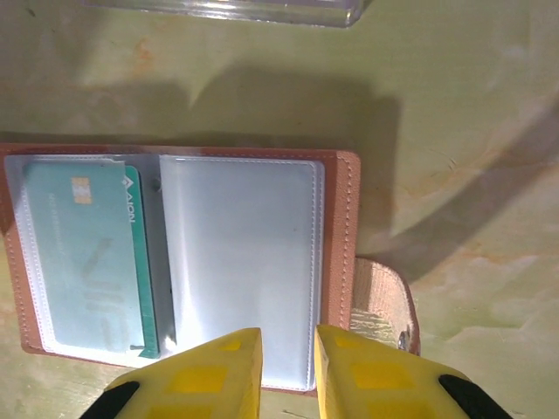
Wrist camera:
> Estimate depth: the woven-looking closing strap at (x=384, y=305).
The woven-looking closing strap at (x=384, y=305) has a depth from the camera of 5.2 inches.
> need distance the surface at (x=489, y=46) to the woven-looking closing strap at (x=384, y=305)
The segment joining the surface at (x=489, y=46) and the woven-looking closing strap at (x=384, y=305) has a length of 3.8 inches.
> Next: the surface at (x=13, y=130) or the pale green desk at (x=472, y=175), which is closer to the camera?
Out of the surface at (x=13, y=130) and the pale green desk at (x=472, y=175), closest to the camera is the pale green desk at (x=472, y=175).
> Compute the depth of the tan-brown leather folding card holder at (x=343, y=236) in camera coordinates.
In camera coordinates, the tan-brown leather folding card holder at (x=343, y=236) has a depth of 4.9 inches.
